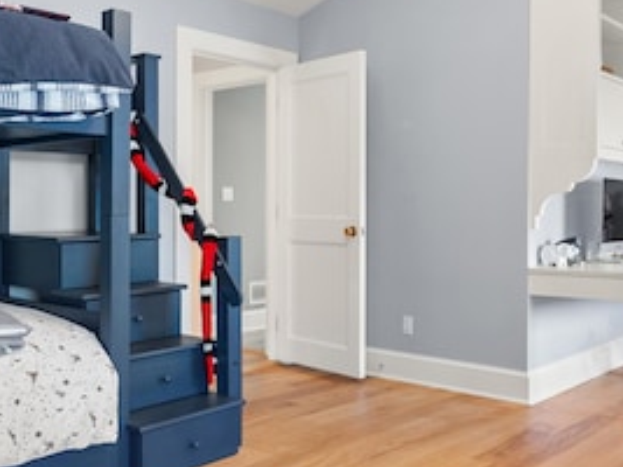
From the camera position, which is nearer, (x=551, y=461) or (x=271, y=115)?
(x=551, y=461)

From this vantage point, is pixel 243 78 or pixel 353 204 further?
pixel 243 78

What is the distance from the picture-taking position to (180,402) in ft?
10.4

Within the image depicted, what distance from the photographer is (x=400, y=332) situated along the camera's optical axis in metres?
4.66

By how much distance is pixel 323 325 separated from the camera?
477cm

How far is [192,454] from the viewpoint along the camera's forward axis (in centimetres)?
302

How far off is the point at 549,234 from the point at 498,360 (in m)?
0.79

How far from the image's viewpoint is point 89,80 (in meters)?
2.51

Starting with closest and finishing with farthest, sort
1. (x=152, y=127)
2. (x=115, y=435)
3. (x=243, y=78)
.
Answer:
(x=115, y=435) → (x=152, y=127) → (x=243, y=78)

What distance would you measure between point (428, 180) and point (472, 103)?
0.51 m

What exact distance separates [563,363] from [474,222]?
97cm

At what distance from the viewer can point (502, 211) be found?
419 centimetres

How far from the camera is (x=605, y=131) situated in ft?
13.0

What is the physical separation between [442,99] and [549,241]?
102 centimetres

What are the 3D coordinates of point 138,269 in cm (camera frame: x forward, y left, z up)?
(340, 77, -16)

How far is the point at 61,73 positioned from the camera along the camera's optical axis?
96.0 inches

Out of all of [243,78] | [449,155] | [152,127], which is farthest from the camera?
[243,78]

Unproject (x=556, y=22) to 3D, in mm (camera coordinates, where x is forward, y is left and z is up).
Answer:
(3998, -1272, 1095)

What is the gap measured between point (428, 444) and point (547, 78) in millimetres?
1995

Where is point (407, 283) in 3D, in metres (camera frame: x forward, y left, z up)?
(4.61, -0.58, -0.30)

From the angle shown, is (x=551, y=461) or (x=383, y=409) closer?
(x=551, y=461)

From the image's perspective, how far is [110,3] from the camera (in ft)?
12.8

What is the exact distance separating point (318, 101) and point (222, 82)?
1130 millimetres
